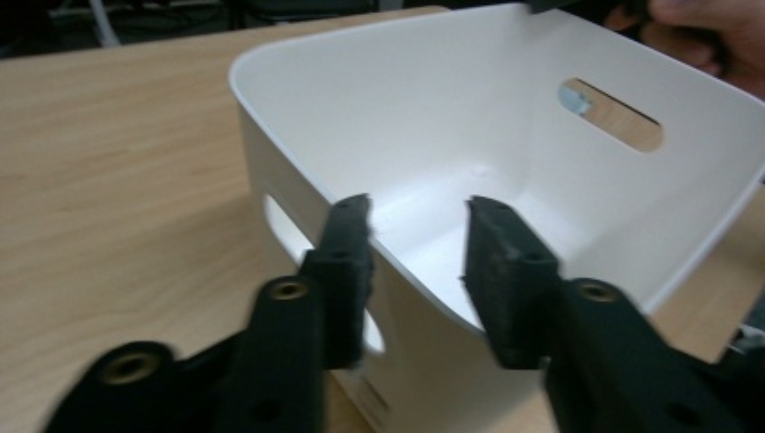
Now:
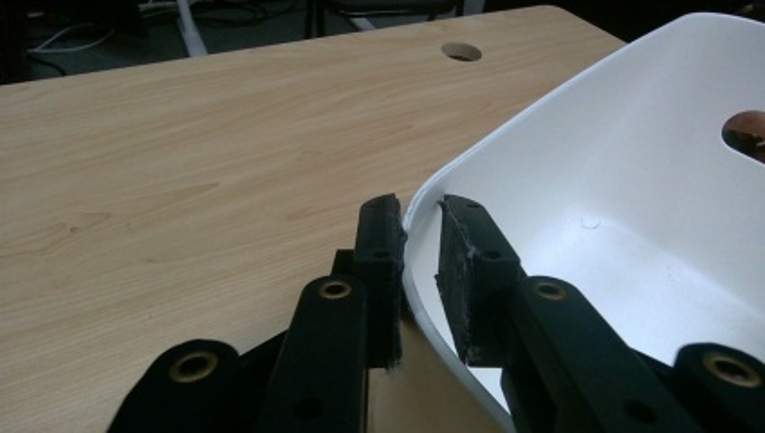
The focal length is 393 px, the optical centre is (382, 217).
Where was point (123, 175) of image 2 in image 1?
[37, 146]
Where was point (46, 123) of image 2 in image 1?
out of view
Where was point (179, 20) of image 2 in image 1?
[96, 28]
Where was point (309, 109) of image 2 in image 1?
[214, 90]
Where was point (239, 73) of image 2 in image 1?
[149, 62]
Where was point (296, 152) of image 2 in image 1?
[202, 124]
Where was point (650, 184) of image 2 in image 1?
[479, 130]
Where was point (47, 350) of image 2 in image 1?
out of view
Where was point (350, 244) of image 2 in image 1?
[246, 190]
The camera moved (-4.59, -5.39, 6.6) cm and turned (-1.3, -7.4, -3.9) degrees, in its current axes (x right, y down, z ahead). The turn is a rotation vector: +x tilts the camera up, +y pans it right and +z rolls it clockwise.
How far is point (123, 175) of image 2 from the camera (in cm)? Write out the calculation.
Match in image 1: (37, 146)
Lens distortion: small
Without the rotation = (37, 146) rotated by (1.3, 7.4, 3.9) degrees = (122, 124)
Parallax in y = 124 - 175 = -51 px
Pixels from centre = 124 - 217 = -93 px
Depth = (focal length * move down - pixels from centre * move ahead) / parallax = (393 * (-5.39) - (-93) * 6.6) / (-51) = (-2118.27 - (-613.8)) / (-51) = -1504.47 / (-51) = 29.5 cm
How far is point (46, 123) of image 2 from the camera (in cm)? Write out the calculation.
Match in image 1: out of view, so can't triangulate
Depth by eye ≈ 31.9 cm
